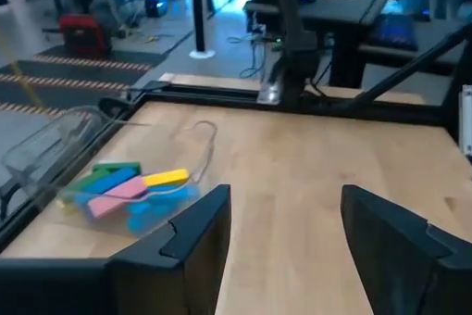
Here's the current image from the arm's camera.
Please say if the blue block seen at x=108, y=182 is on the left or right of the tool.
Left.
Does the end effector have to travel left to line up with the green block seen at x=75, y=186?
Yes.
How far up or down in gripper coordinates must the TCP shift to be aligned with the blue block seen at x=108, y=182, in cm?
Down by 14.4 centimetres.
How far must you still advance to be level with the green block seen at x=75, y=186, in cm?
30.6 centimetres.
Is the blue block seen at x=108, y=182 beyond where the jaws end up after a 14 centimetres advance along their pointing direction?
Yes.
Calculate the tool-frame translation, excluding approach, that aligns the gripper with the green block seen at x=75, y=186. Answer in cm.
Left by 28.6 centimetres, down by 14.7 centimetres.
